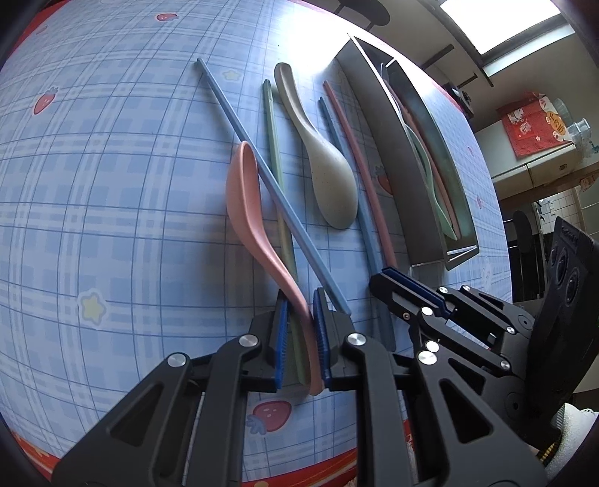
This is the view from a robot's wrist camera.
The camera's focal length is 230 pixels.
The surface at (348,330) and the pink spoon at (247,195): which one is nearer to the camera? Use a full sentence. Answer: The surface at (348,330) and the pink spoon at (247,195) differ in depth, and the closer of them is the surface at (348,330).
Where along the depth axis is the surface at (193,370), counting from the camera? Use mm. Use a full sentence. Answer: Measured from the camera, the surface at (193,370) is 65 mm away.
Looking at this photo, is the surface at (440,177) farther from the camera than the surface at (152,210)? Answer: yes
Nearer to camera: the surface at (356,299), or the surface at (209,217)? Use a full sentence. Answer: From the camera's viewpoint, the closer of the surface at (356,299) and the surface at (209,217) is the surface at (209,217).
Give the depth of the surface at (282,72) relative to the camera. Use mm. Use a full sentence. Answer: In this image, the depth of the surface at (282,72) is roughly 155 mm.
